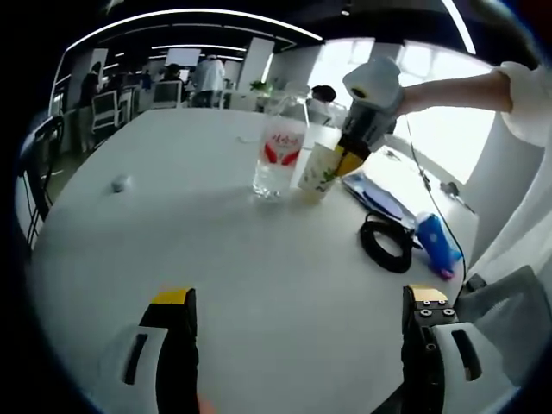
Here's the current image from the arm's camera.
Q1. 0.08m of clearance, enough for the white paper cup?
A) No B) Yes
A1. B

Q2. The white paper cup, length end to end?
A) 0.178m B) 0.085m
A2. B

